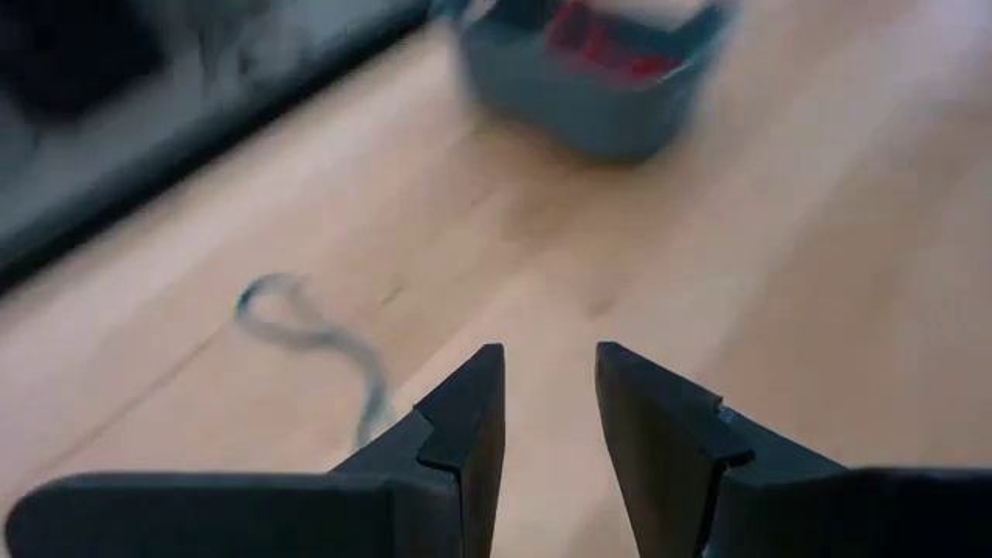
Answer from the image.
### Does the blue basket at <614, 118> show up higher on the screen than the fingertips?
Yes.

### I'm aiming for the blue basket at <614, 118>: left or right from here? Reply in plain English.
Right, that's it.

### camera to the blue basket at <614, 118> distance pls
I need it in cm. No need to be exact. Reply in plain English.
Maybe 25 cm.

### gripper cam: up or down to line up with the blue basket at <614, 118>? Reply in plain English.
Shift up, then it points at the blue basket at <614, 118>.

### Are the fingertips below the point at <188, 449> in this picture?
No.

